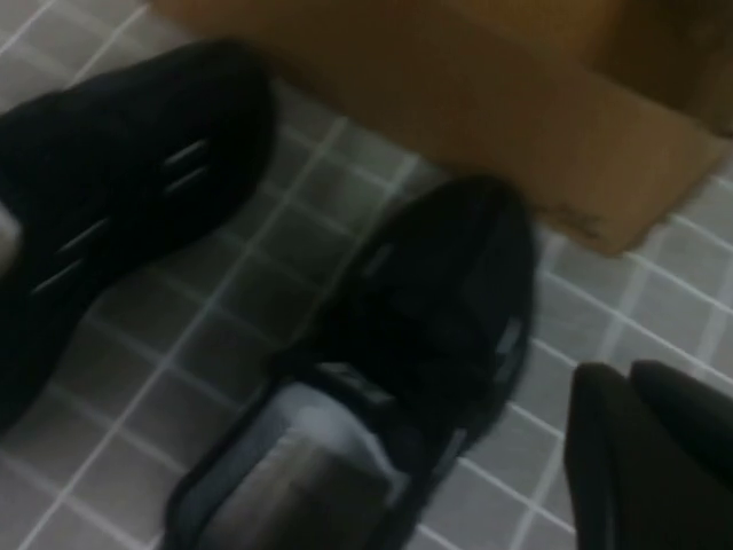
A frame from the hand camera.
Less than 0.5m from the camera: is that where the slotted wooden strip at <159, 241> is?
Not in this picture

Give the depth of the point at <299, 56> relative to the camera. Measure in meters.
About 0.39m

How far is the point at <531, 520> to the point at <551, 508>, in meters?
About 0.01m

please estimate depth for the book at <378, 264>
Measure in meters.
Book not found

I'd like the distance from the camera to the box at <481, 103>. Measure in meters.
About 0.34m

